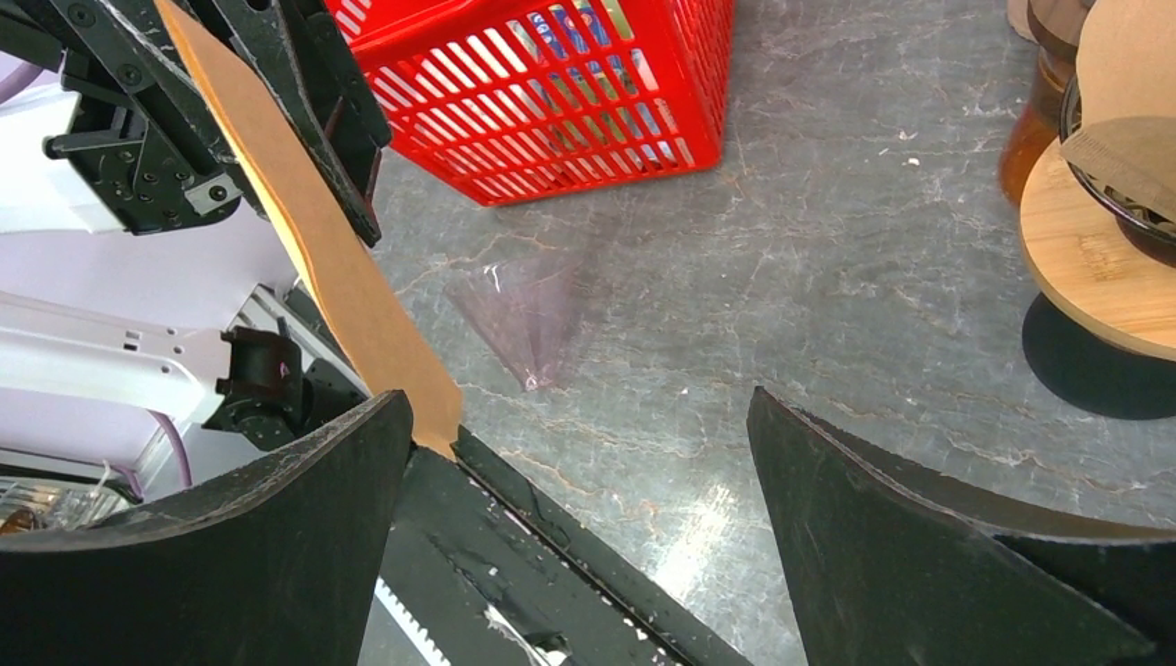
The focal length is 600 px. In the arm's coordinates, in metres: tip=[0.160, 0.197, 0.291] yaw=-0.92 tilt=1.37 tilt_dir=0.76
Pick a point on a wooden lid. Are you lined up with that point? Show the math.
Wooden lid: pixel (1104, 274)
Spot straight below the gripper: (797, 537)
Error right in the image ≈ 0.152 m
Error up in the image ≈ 0.068 m
Image right, in the arm's axes = (cos(yaw), sin(yaw)) = (cos(-0.92), sin(-0.92)) = (0.606, -0.796)
Image up, in the arm's axes = (-sin(yaw), cos(yaw)) = (0.796, 0.606)
Move = error right × image right + error up × image up = 0.152 × (0.606, -0.796) + 0.068 × (0.796, 0.606) = (0.146, -0.080) m
Target = tip + move = (0.160, 0.197) + (0.146, -0.080) = (0.306, 0.117) m
Length of the move = √(0.146² + (-0.080)²) = 0.166 m
Lined up (within 0.02 m)? 0.166 ≥ 0.02, so no
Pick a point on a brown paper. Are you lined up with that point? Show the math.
Brown paper: pixel (386, 347)
Spot straight below the gripper: (797, 537)
Error right in the image ≈ -0.061 m
Error up in the image ≈ 0.026 m
Image right, in the arm's axes = (cos(yaw), sin(yaw)) = (cos(-0.92), sin(-0.92)) = (0.606, -0.796)
Image up, in the arm's axes = (-sin(yaw), cos(yaw)) = (0.796, 0.606)
Move = error right × image right + error up × image up = -0.061 × (0.606, -0.796) + 0.026 × (0.796, 0.606) = (-0.016, 0.064) m
Target = tip + move = (0.160, 0.197) + (-0.016, 0.064) = (0.144, 0.261) m
Length of the move = √((-0.016)² + 0.064²) = 0.066 m
Lined up (within 0.02 m)? 0.066 ≥ 0.02, so no
